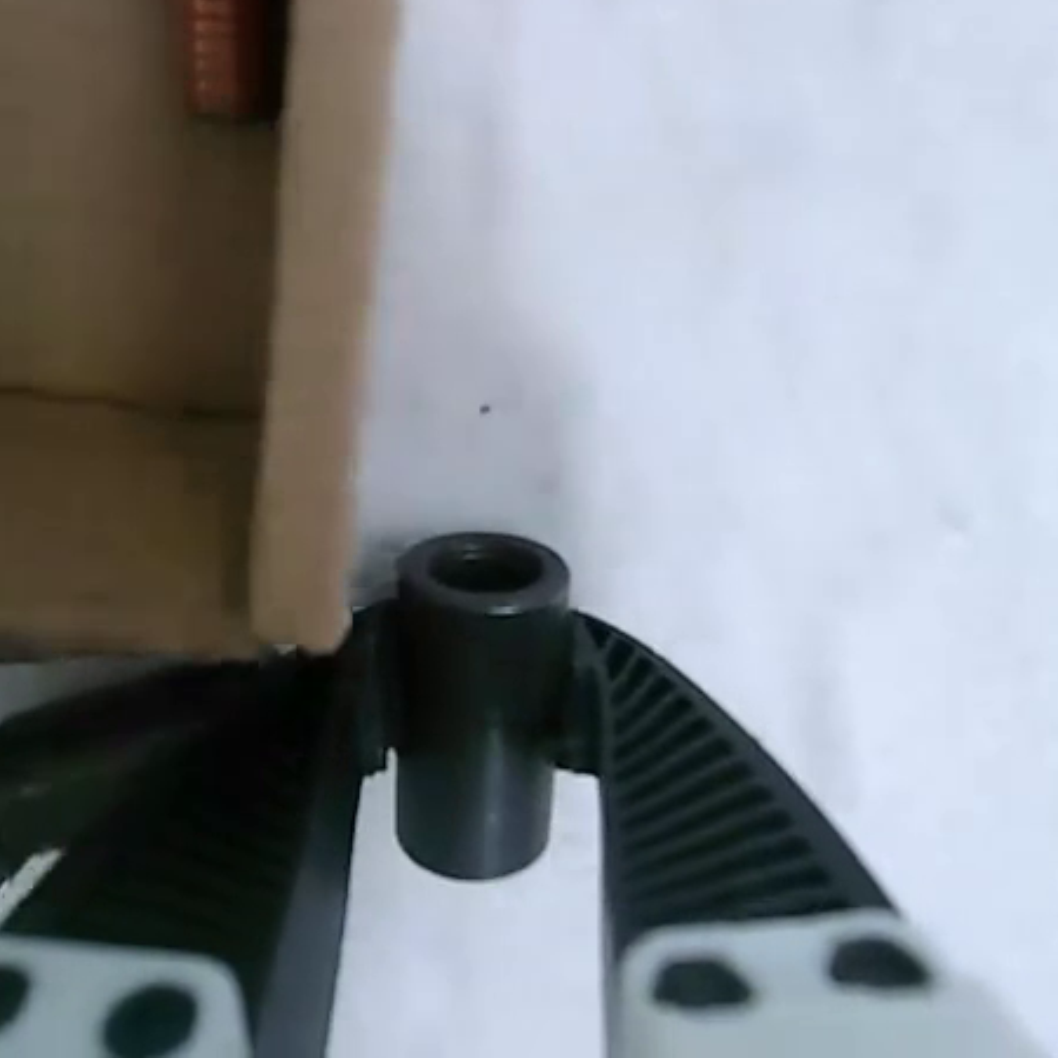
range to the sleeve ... 12.2 cm
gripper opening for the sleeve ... 1.9 cm
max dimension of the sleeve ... 4.2 cm
